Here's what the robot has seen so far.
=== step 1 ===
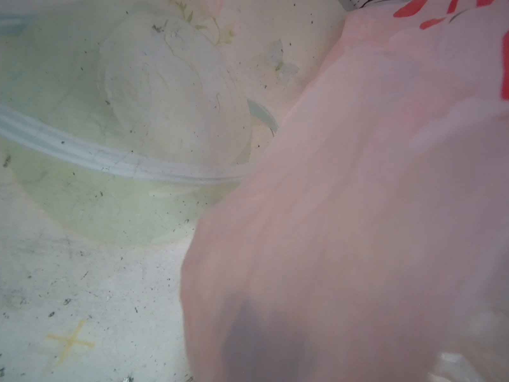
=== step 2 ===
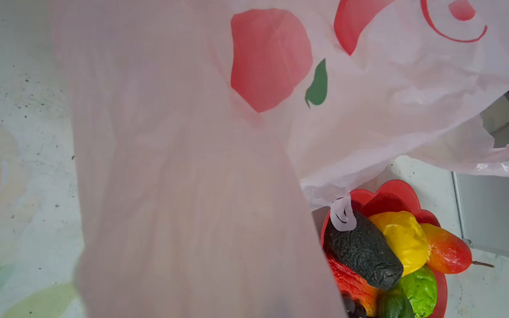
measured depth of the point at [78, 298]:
226mm
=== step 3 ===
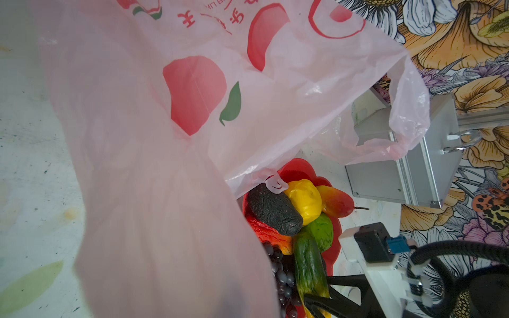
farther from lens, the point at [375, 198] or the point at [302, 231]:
the point at [375, 198]
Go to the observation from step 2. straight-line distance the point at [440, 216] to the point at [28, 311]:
517mm
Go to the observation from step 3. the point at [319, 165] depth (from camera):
415mm
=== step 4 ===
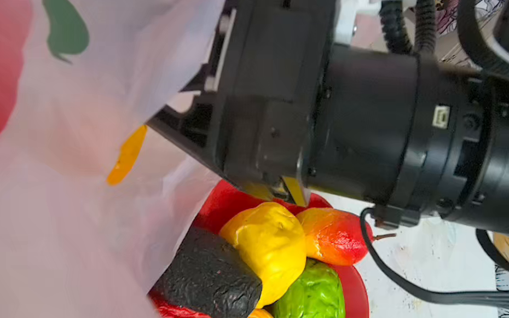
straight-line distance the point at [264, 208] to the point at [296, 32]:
198mm
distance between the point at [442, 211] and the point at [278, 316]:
220mm
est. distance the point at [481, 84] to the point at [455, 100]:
12mm
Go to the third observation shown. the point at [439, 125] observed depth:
369mm
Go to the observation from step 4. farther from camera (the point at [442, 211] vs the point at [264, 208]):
the point at [264, 208]
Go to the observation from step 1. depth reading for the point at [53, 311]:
152mm
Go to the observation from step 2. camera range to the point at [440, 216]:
420mm
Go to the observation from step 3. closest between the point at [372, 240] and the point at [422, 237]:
the point at [372, 240]
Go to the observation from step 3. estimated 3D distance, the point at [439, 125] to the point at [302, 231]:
358mm
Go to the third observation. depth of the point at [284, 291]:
270mm
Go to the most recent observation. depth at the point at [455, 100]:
121mm
